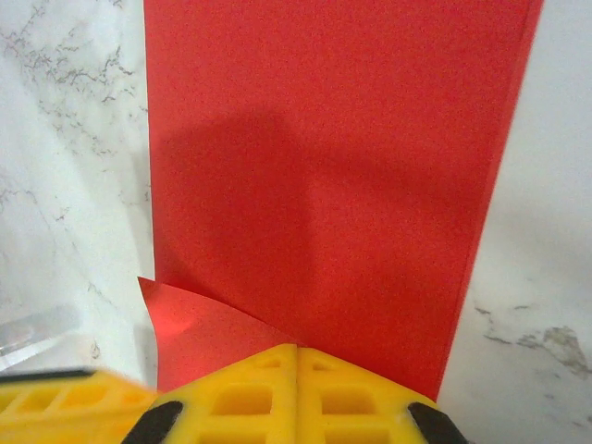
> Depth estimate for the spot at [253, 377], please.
The camera is 7.3 cm from the spot at [253, 377].
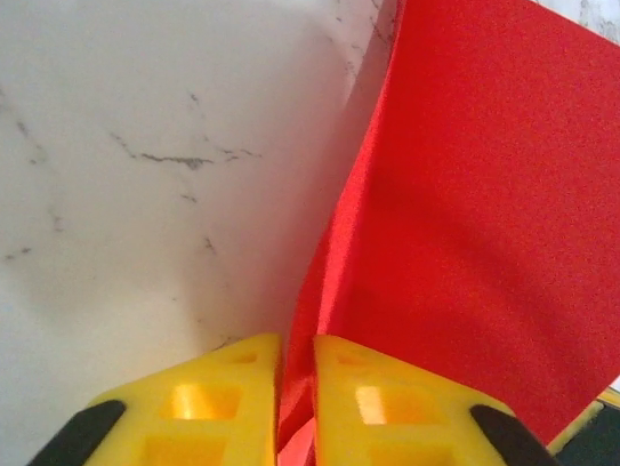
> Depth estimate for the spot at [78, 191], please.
The camera is 6.5 cm from the spot at [78, 191].
